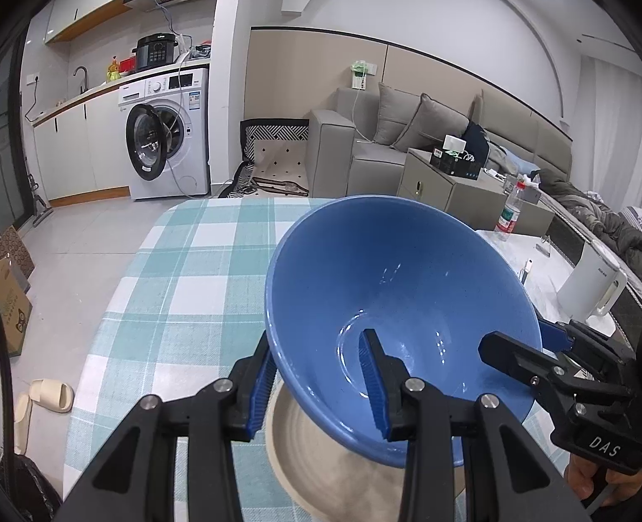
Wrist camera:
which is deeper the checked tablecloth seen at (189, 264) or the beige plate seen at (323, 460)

checked tablecloth

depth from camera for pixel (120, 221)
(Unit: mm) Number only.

1242

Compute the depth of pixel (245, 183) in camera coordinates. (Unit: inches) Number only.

66.8

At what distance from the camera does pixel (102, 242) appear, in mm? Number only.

1068

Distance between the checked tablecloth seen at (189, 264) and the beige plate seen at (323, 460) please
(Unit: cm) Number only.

32.7

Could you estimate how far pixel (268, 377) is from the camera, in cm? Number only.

9.1

